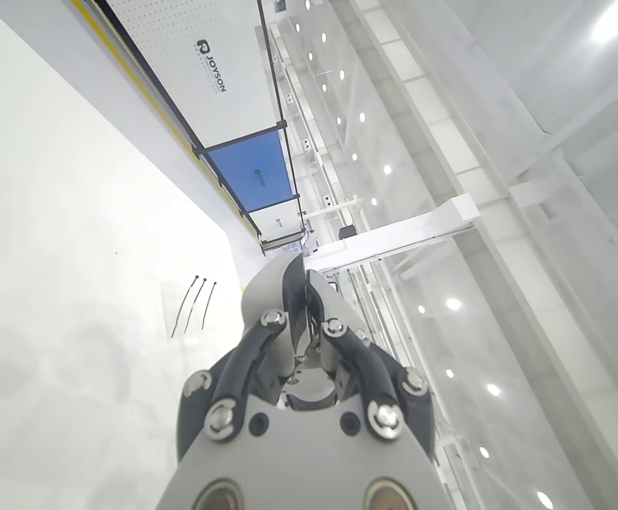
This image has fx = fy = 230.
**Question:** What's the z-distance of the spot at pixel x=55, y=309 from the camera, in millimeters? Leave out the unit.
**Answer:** 192

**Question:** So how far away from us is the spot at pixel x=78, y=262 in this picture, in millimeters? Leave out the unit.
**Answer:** 228

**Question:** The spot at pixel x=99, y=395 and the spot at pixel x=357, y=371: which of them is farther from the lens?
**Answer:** spot at pixel x=99, y=395

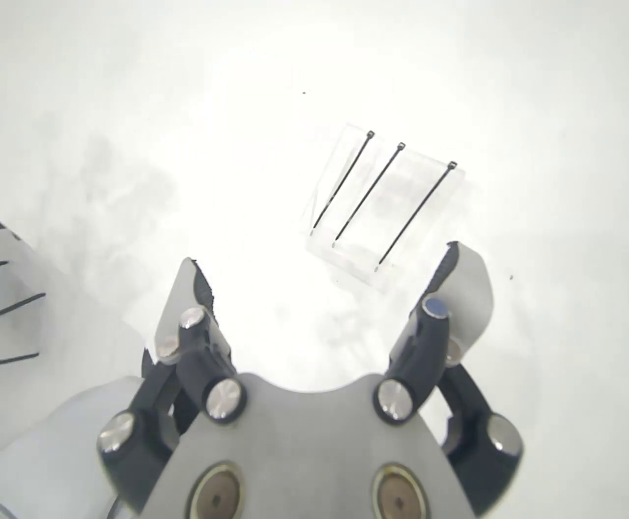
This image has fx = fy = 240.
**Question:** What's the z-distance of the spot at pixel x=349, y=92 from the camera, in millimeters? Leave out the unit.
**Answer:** 199

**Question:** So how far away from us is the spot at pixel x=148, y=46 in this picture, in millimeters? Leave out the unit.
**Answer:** 252

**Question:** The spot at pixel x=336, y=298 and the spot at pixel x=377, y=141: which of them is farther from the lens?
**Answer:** spot at pixel x=336, y=298

